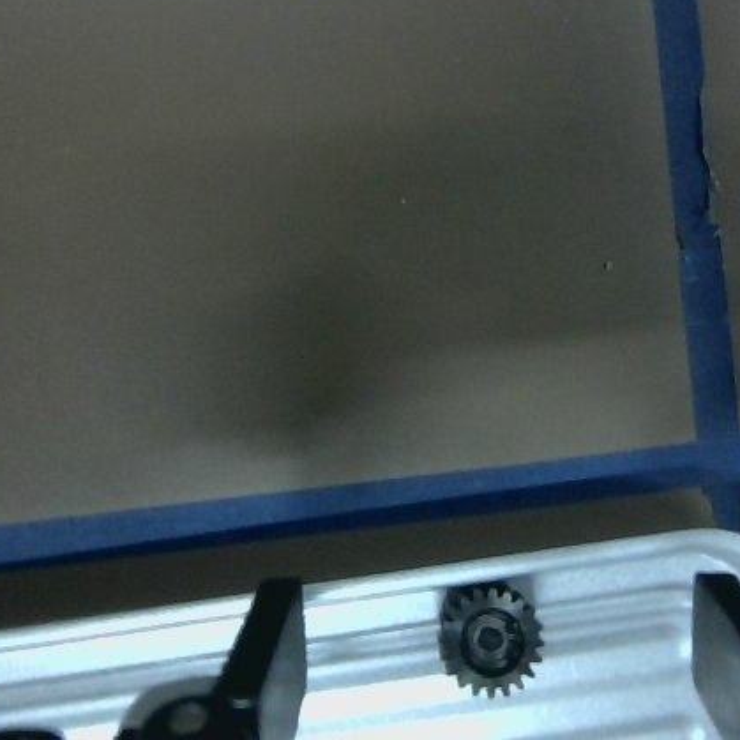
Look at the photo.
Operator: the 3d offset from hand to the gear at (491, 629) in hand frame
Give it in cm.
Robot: 0.0 cm left, 0.7 cm down, 0.6 cm forward
